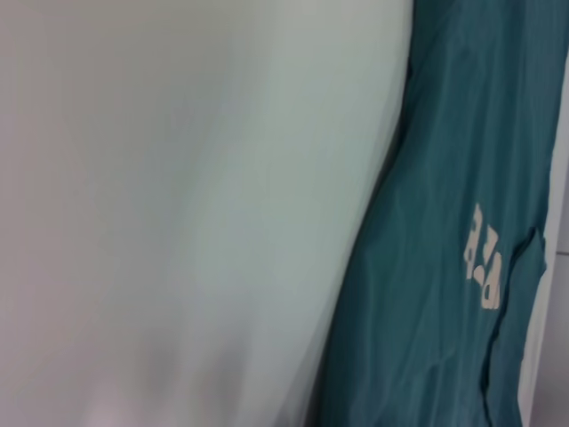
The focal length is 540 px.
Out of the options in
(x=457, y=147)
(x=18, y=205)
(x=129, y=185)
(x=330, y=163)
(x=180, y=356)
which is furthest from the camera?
(x=457, y=147)

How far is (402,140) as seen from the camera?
26.2 centimetres

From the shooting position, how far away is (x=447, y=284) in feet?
1.055

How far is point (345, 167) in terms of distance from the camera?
0.212 m

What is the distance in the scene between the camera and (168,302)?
135 mm

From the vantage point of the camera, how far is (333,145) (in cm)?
20.1

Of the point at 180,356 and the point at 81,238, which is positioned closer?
the point at 81,238

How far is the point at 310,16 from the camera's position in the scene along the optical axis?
179mm

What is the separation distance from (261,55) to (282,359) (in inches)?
3.90

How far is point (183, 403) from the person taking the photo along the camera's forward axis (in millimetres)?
143

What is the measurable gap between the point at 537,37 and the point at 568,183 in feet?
1.730

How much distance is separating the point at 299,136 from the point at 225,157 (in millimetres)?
40

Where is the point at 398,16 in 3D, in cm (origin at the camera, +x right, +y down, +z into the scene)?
(5.3, -9.0, 24.3)

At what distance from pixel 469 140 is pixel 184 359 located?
277mm

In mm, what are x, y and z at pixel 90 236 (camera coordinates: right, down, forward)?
(-39, 4, 113)

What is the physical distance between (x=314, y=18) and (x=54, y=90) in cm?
10.4

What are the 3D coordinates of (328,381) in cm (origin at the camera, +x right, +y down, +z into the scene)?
(2.0, 6.5, 21.6)

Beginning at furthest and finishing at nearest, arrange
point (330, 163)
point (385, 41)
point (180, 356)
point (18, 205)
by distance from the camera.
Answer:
point (385, 41), point (330, 163), point (180, 356), point (18, 205)

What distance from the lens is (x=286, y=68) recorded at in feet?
0.556

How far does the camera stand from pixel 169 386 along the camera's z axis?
0.138m

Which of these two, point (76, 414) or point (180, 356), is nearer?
point (76, 414)

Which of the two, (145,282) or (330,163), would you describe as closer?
(145,282)

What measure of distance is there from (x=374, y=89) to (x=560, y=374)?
2.775 ft
